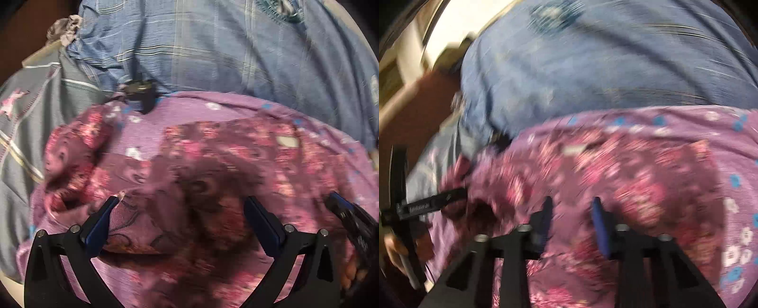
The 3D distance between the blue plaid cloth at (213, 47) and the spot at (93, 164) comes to 11.2 inches.
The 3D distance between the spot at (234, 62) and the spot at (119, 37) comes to 9.7 inches.
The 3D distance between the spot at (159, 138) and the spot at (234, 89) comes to 7.2 inches.
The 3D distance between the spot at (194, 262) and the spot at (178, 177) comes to 3.5 inches.
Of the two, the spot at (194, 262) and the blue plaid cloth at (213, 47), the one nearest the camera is the spot at (194, 262).
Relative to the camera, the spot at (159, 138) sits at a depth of 8.1 inches.
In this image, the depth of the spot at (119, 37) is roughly 8.4 inches.
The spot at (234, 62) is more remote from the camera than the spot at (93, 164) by 2.3 inches.
